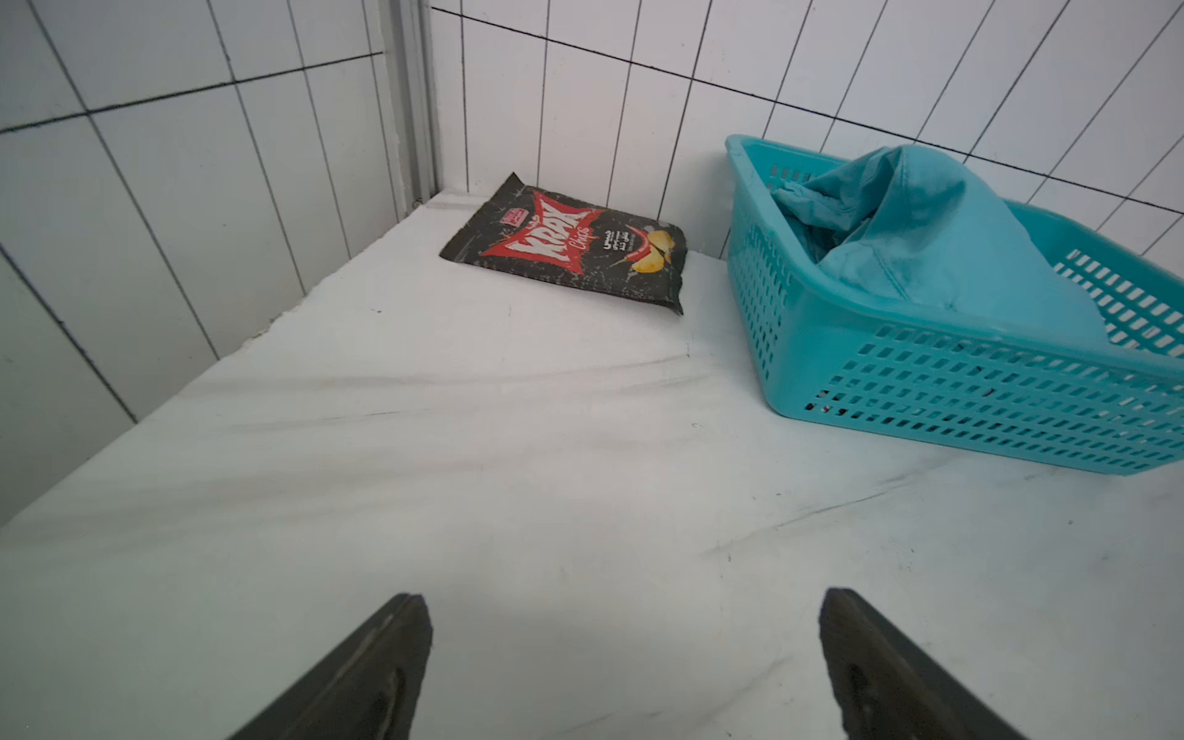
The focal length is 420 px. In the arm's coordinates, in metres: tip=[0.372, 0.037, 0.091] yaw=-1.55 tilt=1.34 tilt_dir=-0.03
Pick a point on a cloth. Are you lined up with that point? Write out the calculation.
Cloth: pixel (910, 229)
Going straight down, the gripper lands at: (559, 702)
Offset right in the picture ~ 0.185 m
Offset up in the picture ~ 0.208 m
Picture right, in the arm's axes = (cos(yaw), sin(yaw)) = (cos(-1.55), sin(-1.55)) = (0.021, -1.000)
Picture up, in the arm's axes = (-sin(yaw), cos(yaw)) = (1.000, 0.021)
Move = offset right * picture right + offset up * picture up = 0.185 * (0.021, -1.000) + 0.208 * (1.000, 0.021) = (0.212, -0.181) m
Target = tip + move = (0.372, 0.037) + (0.212, -0.181) = (0.584, -0.144) m
Distance to move = sqrt(0.212**2 + (-0.181)**2) = 0.279 m
Lined up (within 0.02 m)? 0.279 >= 0.02, so no
